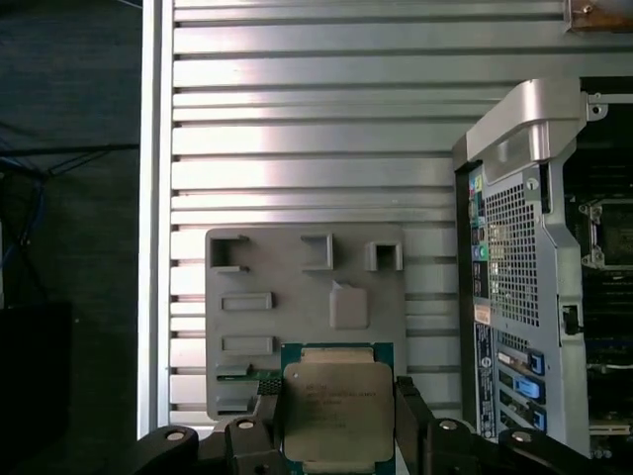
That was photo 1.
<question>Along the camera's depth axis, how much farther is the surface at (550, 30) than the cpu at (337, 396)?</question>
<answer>29.6 cm</answer>
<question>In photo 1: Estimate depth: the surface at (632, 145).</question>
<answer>40.3 cm</answer>
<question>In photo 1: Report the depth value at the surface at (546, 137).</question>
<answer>27.2 cm</answer>
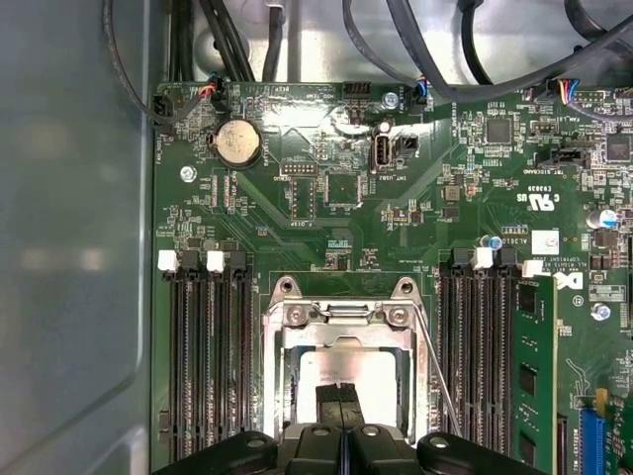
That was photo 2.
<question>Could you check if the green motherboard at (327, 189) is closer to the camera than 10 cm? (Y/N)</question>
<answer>N</answer>
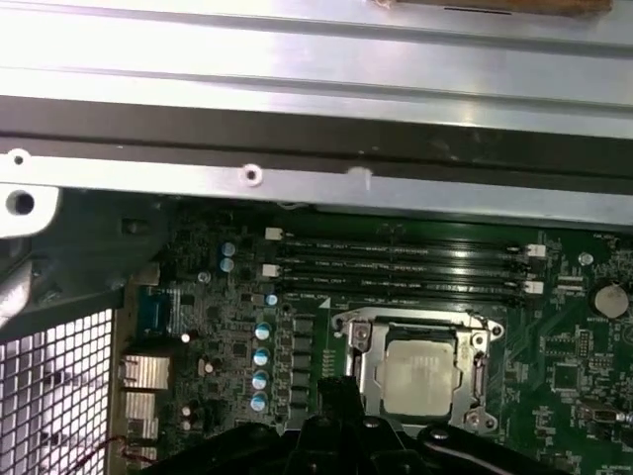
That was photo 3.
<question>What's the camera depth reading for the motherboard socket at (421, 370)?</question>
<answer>22.5 cm</answer>
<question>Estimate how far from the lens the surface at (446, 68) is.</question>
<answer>25.8 cm</answer>
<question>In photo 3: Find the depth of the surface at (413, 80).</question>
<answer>25.8 cm</answer>
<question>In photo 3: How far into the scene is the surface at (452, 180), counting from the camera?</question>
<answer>8.4 cm</answer>
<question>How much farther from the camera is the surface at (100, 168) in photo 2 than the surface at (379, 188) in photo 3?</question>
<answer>5.9 cm</answer>
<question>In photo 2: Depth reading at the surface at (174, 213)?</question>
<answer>18.3 cm</answer>
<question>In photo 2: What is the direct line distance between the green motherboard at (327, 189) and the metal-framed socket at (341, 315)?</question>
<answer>5.8 cm</answer>
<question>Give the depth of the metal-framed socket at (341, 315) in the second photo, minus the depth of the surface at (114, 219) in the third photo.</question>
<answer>4.2 cm</answer>
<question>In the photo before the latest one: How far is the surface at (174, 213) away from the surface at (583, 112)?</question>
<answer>18.8 cm</answer>
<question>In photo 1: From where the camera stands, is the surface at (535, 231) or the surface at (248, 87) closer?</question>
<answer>The surface at (535, 231)</answer>
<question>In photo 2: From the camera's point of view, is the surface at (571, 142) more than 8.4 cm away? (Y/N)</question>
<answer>Y</answer>
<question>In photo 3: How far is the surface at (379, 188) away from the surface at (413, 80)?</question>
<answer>20.5 cm</answer>
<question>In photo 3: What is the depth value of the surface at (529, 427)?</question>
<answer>23.4 cm</answer>
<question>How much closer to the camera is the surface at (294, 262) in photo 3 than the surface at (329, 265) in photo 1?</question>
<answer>16.2 cm</answer>
